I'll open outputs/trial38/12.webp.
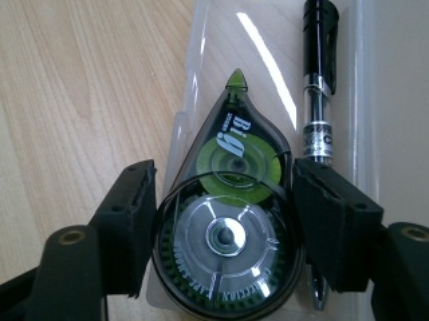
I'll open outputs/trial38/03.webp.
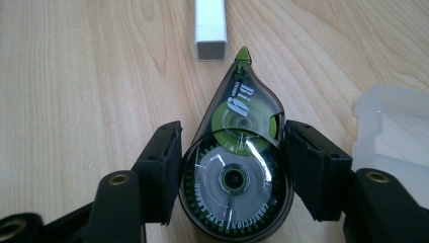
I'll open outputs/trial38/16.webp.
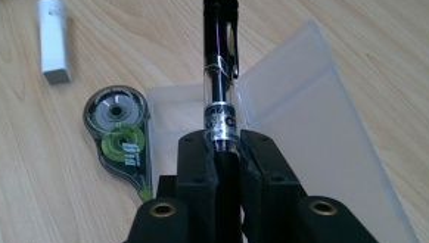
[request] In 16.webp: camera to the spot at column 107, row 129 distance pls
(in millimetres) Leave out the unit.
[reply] 232
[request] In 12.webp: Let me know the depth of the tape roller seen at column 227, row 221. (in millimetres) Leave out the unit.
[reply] 85
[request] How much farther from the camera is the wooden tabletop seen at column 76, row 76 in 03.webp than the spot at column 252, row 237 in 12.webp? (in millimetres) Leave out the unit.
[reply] 59
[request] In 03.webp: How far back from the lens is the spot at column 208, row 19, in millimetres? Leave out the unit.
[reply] 136
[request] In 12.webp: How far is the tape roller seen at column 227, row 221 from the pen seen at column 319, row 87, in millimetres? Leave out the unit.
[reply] 81
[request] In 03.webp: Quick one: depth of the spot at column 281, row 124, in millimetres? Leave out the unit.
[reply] 93
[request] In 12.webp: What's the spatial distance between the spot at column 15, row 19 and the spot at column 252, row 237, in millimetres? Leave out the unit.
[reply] 175
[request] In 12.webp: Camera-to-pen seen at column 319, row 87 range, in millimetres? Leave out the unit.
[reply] 132
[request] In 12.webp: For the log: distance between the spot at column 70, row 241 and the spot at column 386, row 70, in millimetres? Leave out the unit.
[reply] 155
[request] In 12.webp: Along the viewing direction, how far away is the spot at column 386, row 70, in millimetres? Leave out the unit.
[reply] 145
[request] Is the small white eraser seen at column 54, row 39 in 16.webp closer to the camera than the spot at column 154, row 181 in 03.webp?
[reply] No.
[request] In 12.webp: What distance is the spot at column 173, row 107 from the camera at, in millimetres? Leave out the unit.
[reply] 142
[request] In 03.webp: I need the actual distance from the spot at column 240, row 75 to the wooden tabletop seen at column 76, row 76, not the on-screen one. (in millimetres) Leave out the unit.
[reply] 113
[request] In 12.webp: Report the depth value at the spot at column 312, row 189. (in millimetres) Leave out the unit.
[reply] 83
